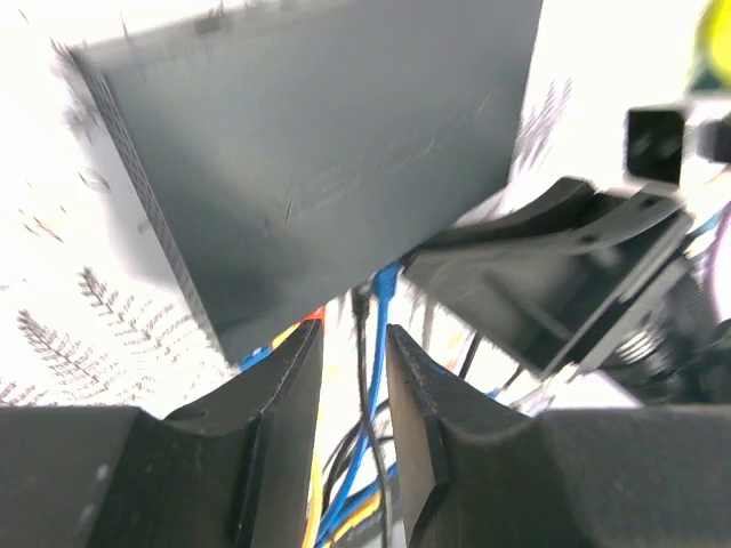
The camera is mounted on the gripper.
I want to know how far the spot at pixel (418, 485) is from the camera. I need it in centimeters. 7.0 centimetres
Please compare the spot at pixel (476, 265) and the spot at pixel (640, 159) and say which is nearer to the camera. The spot at pixel (476, 265)
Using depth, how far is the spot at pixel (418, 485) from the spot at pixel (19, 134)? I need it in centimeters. 11.6 centimetres
